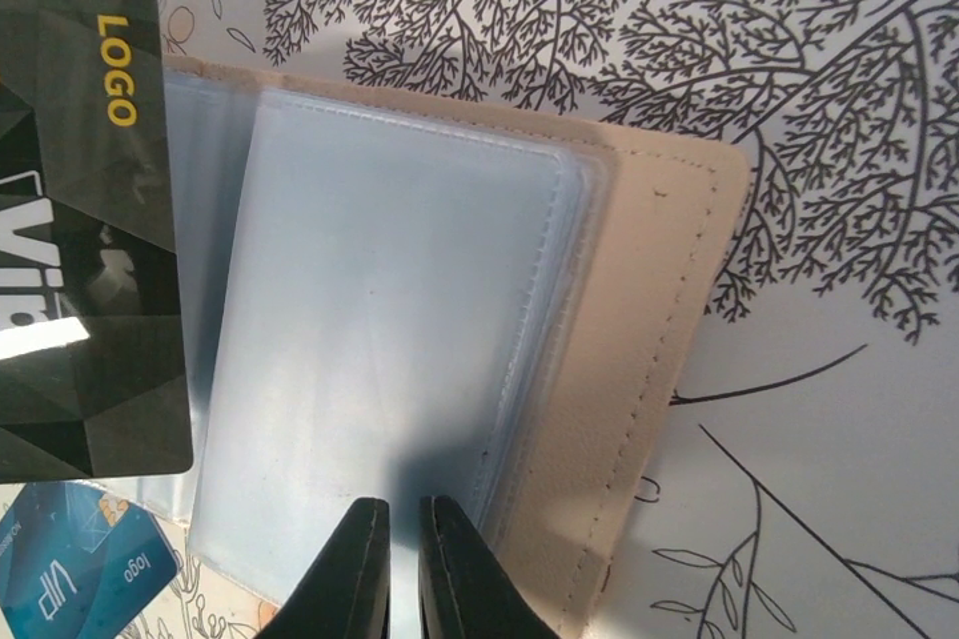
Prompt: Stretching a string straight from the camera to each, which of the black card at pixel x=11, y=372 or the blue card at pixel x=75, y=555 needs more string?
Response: the blue card

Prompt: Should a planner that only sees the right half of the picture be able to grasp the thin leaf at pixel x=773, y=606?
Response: yes

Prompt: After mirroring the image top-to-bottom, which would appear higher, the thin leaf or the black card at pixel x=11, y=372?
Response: the thin leaf

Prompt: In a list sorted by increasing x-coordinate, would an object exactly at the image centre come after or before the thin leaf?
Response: before

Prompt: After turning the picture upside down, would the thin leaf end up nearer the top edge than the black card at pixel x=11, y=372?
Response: yes

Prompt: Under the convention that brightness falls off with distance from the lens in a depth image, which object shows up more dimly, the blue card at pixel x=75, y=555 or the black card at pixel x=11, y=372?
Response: the blue card

